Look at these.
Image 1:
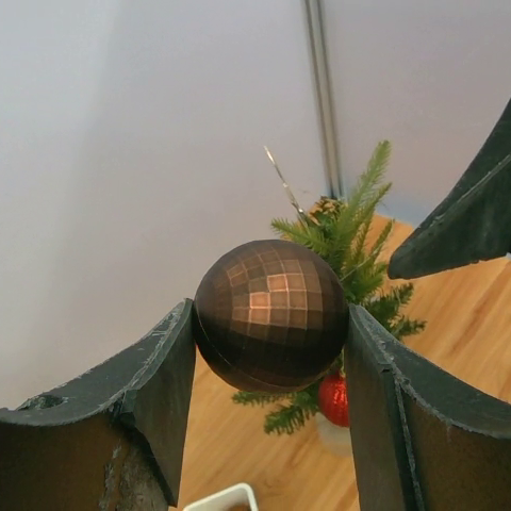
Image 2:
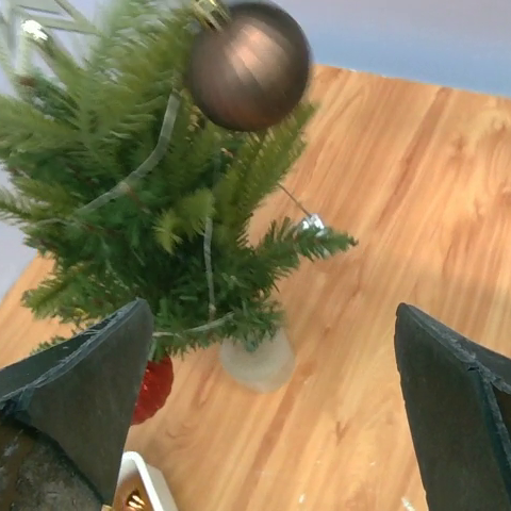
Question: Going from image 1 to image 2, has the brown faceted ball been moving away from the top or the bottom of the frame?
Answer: The bottom.

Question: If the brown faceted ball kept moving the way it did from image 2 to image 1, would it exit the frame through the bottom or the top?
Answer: The bottom.

